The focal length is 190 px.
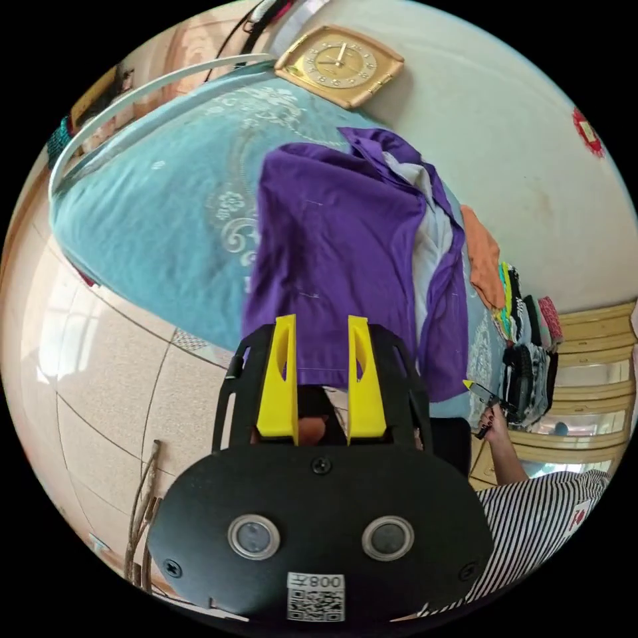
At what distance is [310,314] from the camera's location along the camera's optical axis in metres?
0.25

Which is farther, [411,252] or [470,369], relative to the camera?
[470,369]

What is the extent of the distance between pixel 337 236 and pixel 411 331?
0.22 metres

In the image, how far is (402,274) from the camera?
1.126 ft

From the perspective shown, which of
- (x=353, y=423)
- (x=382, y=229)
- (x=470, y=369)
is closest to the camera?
(x=353, y=423)

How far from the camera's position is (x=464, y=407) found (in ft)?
1.63

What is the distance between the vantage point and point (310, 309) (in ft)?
0.83

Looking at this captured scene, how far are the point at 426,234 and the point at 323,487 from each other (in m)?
0.55

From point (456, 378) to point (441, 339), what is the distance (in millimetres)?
123

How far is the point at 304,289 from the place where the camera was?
10.02 inches

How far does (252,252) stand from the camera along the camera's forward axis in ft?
0.80

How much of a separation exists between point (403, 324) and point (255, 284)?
0.870 feet

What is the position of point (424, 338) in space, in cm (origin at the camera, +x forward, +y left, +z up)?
(35.8, -21.4, -2.7)

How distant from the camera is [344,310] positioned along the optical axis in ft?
0.90

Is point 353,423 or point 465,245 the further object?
point 465,245

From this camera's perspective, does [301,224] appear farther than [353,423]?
Yes

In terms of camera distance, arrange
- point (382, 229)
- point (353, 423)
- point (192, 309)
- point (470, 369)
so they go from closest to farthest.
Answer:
point (353, 423) < point (192, 309) < point (382, 229) < point (470, 369)

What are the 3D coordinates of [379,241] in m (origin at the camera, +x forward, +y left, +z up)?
(0.324, -0.107, 0.159)

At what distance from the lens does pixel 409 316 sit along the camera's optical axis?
338mm

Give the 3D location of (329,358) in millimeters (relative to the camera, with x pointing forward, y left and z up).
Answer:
(250, -9, -44)

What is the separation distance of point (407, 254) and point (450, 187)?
0.81m

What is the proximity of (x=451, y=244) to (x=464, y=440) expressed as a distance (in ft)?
2.09

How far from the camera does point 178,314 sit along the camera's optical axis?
0.20 meters
